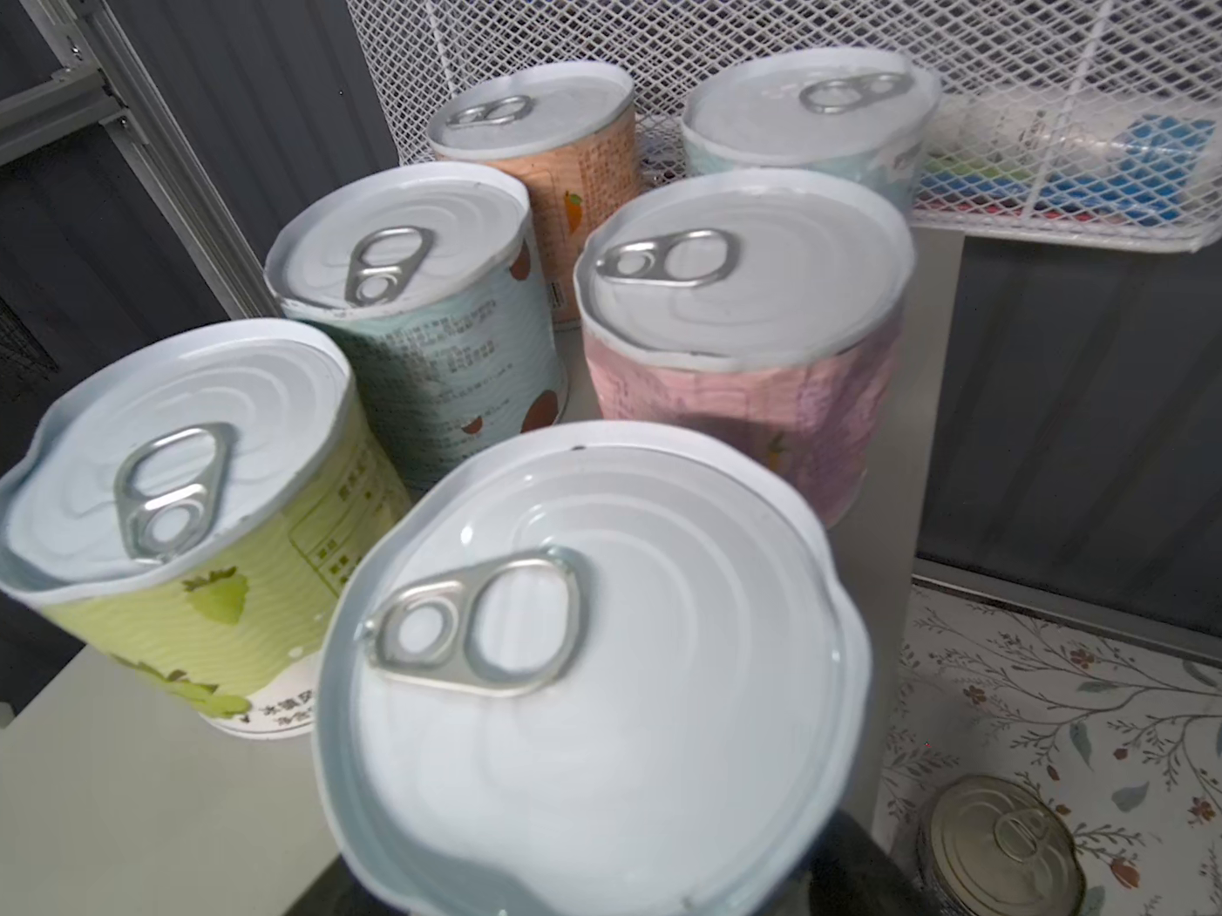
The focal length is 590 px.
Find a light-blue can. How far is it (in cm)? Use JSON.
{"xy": [832, 111], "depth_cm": 17.0}
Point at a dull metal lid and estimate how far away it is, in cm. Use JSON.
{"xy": [1001, 844], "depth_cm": 31.5}
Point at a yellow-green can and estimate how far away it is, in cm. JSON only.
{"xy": [200, 498], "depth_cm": 10.8}
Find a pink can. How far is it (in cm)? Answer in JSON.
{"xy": [740, 281], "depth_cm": 12.8}
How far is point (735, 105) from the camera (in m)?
0.182
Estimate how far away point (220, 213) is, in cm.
63.9
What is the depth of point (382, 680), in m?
0.080
